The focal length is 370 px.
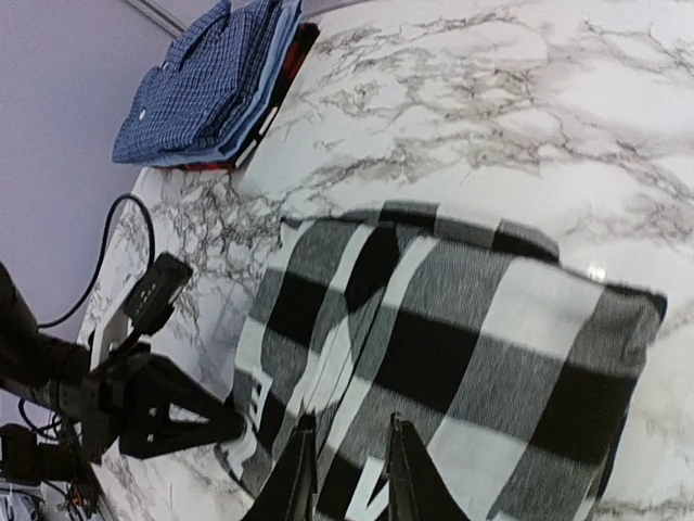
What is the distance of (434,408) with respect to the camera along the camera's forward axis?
0.150 meters

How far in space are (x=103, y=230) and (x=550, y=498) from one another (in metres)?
0.716

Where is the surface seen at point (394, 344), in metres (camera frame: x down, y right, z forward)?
(0.040, 0.026, 0.169)

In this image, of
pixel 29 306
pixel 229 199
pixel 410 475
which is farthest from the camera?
pixel 29 306

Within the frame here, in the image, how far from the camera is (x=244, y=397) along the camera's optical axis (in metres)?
0.226

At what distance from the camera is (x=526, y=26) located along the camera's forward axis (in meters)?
0.240

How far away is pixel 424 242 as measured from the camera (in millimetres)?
179

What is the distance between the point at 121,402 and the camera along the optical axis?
0.626 ft

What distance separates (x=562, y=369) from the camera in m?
0.129

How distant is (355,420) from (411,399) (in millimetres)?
30

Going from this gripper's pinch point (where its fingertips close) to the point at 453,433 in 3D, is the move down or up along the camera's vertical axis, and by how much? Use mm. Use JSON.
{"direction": "down", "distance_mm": 23}

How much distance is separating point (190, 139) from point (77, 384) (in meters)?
0.233

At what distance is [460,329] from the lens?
0.509ft

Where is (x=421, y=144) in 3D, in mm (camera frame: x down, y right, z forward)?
(-83, 61, 262)

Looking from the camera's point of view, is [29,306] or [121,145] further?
[29,306]

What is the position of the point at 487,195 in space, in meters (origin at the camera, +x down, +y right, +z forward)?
(-0.039, 0.094, 0.220)

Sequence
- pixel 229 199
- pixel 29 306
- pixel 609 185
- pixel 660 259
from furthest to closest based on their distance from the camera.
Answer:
pixel 29 306
pixel 229 199
pixel 609 185
pixel 660 259

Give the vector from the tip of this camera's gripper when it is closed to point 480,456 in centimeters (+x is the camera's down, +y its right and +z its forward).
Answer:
(3.2, 5.9, 4.0)

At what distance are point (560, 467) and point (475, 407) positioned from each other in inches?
1.82

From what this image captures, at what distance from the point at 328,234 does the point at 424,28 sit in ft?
0.783

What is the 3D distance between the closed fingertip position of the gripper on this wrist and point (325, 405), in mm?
89

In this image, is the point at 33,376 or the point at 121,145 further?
the point at 121,145

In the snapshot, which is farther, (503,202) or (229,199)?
(229,199)

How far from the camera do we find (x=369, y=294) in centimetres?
18.7

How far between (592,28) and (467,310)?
249 millimetres

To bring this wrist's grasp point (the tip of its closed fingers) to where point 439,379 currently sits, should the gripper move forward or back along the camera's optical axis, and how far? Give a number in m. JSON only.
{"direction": "forward", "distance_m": 0.059}

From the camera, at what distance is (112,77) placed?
556 millimetres
